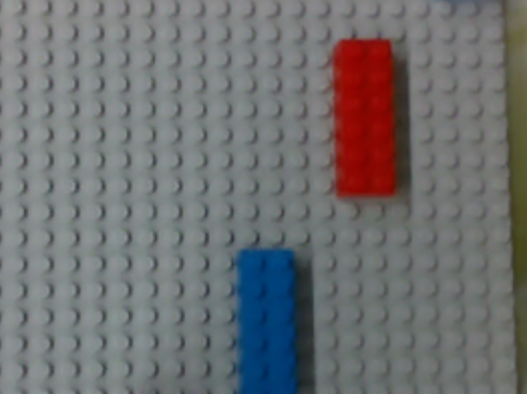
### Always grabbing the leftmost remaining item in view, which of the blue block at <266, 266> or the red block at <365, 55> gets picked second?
the red block

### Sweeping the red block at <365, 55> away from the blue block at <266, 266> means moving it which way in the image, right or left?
right

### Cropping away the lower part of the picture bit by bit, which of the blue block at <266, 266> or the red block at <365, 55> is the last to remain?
the red block

